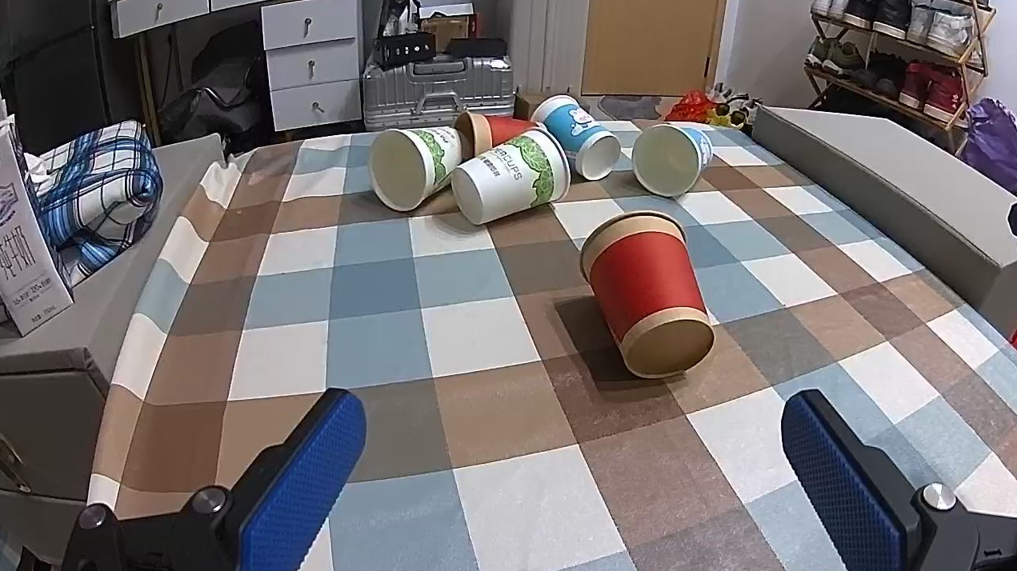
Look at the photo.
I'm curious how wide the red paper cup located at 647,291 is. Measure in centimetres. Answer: approx. 5.7 cm
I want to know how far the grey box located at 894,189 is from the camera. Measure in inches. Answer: approx. 18.1 in
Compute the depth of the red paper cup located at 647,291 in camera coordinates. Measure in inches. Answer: approx. 10.4 in
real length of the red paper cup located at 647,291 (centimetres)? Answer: approx. 10.1 cm
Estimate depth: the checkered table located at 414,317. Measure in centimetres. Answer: approx. 30.4 cm
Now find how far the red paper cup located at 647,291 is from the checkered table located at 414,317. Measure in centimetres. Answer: approx. 14.9 cm
